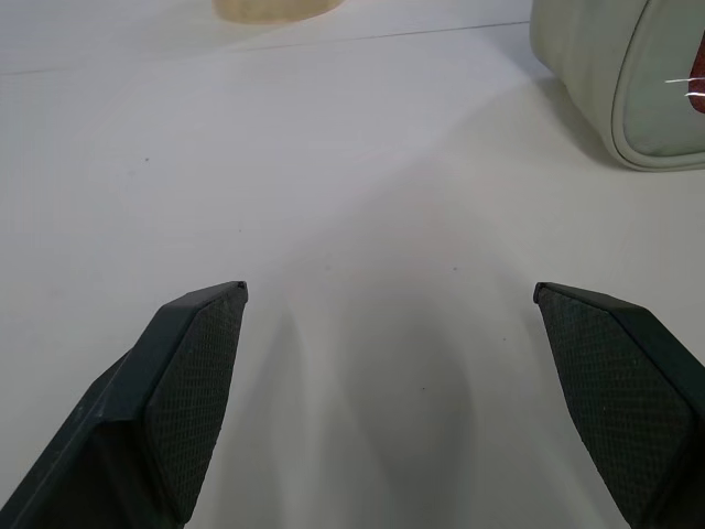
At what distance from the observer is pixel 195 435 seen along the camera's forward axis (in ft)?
0.232

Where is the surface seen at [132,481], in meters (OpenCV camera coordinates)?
(-0.030, 0.030, 0.059)

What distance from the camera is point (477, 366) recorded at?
0.117 metres

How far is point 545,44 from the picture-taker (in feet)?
0.647

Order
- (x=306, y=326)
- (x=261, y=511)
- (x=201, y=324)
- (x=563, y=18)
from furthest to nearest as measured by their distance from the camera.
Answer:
(x=563, y=18) > (x=306, y=326) > (x=261, y=511) > (x=201, y=324)

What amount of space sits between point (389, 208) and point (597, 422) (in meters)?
0.104

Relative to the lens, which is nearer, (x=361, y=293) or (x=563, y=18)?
(x=361, y=293)

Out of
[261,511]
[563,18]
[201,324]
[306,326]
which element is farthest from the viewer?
[563,18]

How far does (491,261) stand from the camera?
140mm

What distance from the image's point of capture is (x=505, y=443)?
0.332ft

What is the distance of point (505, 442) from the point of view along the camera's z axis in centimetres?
10.1

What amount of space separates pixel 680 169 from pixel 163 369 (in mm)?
191

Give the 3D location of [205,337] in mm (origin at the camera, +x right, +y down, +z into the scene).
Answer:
(-26, 13, 78)

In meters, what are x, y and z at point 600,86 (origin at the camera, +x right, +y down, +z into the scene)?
(0.091, -0.066, 0.158)

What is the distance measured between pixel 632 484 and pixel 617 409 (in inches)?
0.44

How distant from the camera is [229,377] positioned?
0.090 metres

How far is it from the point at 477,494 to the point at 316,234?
0.315 feet

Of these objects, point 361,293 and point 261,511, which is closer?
point 261,511

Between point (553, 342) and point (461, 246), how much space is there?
0.057 metres

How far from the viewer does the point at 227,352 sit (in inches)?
3.50

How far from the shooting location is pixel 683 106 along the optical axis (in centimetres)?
14.9

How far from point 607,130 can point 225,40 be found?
0.251 m
